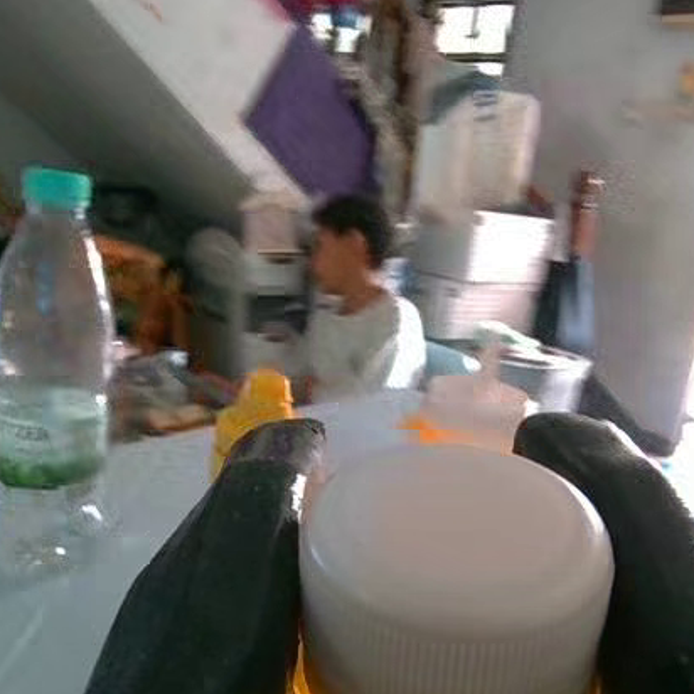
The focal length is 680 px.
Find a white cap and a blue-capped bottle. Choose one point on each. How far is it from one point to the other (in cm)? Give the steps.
White cap: pixel (457, 563), depth ≈ 6.0 cm
Blue-capped bottle: pixel (49, 325), depth ≈ 34.2 cm
Gap across the image ≈ 17.4 cm
Depth gap = 34.2 − 6.0 = 28.2 cm
Straight-line distance = √(gap across the image² + depth gap²) = √(17.4² + 28.2²) = 33.1 cm
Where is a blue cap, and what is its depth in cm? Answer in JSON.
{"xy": [46, 187], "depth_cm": 33.1}
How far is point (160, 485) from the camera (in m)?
0.485
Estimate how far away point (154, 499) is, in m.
0.467
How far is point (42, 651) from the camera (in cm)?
32.0
